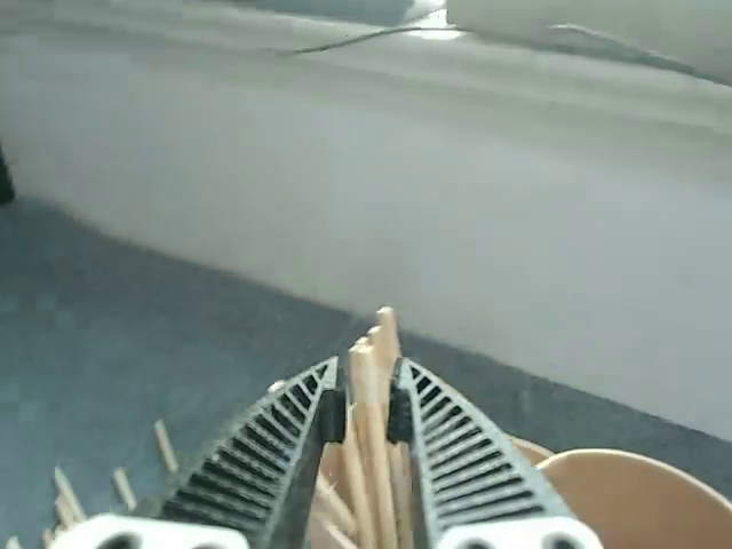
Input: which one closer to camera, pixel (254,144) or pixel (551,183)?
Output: pixel (551,183)
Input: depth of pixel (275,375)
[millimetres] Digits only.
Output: 438
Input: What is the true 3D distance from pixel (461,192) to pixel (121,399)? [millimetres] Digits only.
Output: 309
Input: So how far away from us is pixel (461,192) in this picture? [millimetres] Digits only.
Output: 403
